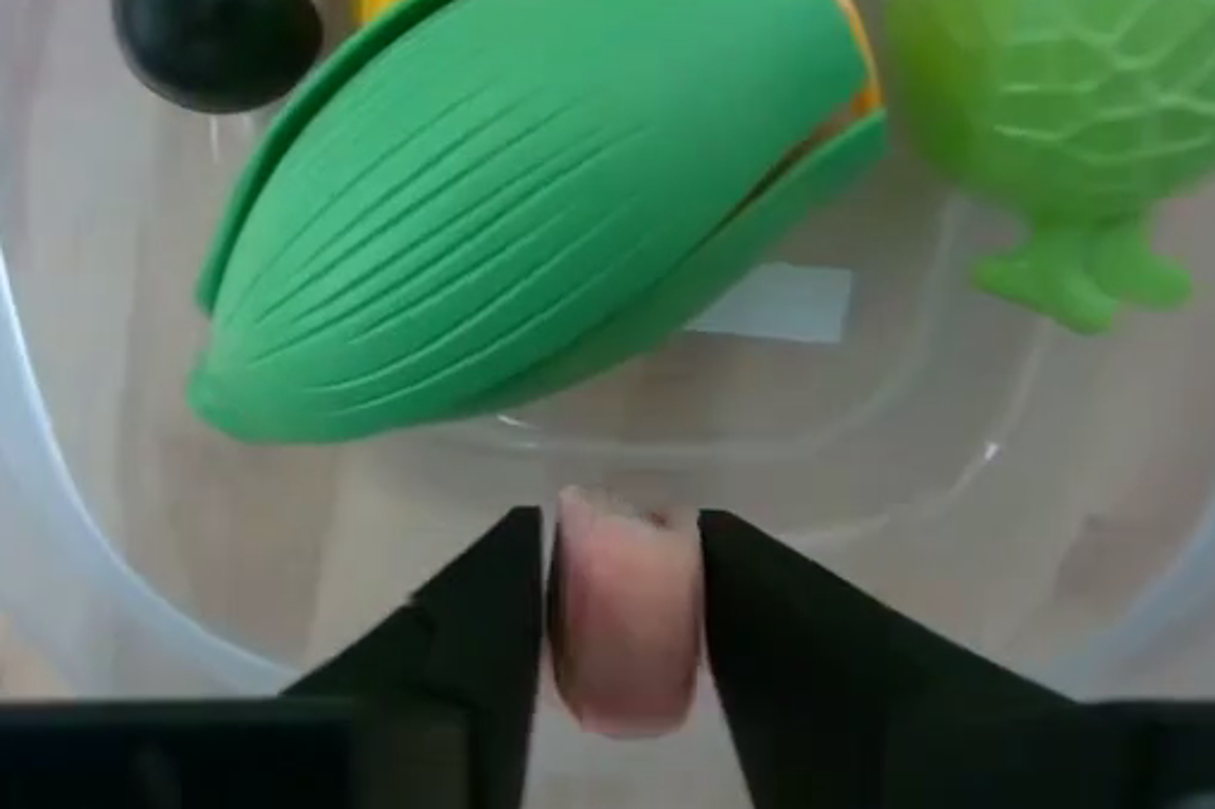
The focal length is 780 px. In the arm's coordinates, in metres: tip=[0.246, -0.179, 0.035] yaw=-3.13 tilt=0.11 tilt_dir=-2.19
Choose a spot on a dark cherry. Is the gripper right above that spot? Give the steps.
Dark cherry: at (218, 27)
Going straight down, the gripper lands at: (622, 539)
Offset right in the picture ~ -0.052 m
Offset up in the picture ~ 0.069 m
Picture right, in the arm's axes = (cos(yaw), sin(yaw)) = (cos(-3.13), sin(-3.13)) = (-1.000, -0.012)
Picture up, in the arm's axes = (-sin(yaw), cos(yaw)) = (0.012, -1.000)
Move = offset right * picture right + offset up * picture up = -0.052 * (-1.000, -0.012) + 0.069 * (0.012, -1.000) = (0.053, -0.068) m
Target = tip + move = (0.246, -0.179) + (0.053, -0.068) = (0.299, -0.247) m
Distance to move = sqrt(0.053**2 + (-0.068)**2) = 0.086 m
Lined up (within 0.02 m)? 0.086 >= 0.02, so no
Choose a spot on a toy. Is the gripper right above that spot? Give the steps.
Toy: at (1099, 79)
Going straight down, the gripper lands at: (622, 539)
Offset right in the picture ~ 0.047 m
Offset up in the picture ~ 0.058 m
Picture right, in the arm's axes = (cos(yaw), sin(yaw)) = (cos(-3.13), sin(-3.13)) = (-1.000, -0.012)
Picture up, in the arm's axes = (-sin(yaw), cos(yaw)) = (0.012, -1.000)
Move = offset right * picture right + offset up * picture up = 0.047 * (-1.000, -0.012) + 0.058 * (0.012, -1.000) = (-0.046, -0.059) m
Target = tip + move = (0.246, -0.179) + (-0.046, -0.059) = (0.200, -0.238) m
Distance to move = sqrt((-0.046)**2 + (-0.059)**2) = 0.075 m
Lined up (within 0.02 m)? 0.075 >= 0.02, so no
